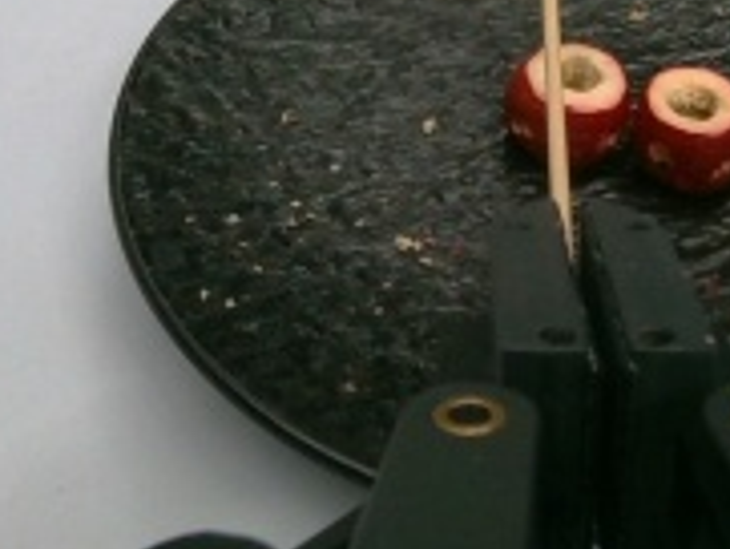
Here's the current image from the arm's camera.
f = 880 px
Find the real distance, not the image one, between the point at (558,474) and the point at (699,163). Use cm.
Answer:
14
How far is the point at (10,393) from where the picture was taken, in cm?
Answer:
19
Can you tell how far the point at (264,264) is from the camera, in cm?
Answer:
18
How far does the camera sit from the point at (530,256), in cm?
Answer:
9
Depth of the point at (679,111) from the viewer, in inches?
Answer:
8
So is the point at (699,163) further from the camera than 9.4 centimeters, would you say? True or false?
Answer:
True
